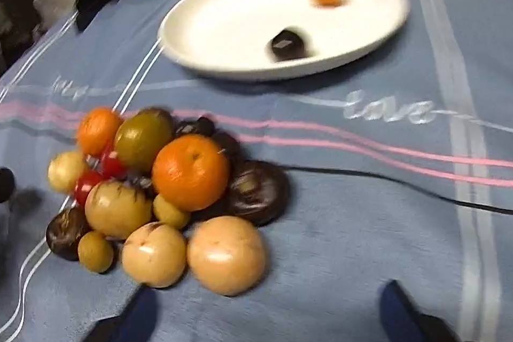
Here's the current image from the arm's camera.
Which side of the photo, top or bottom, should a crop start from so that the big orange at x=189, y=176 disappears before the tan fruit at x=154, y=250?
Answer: top
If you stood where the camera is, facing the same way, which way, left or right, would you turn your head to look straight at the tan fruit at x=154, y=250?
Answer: left
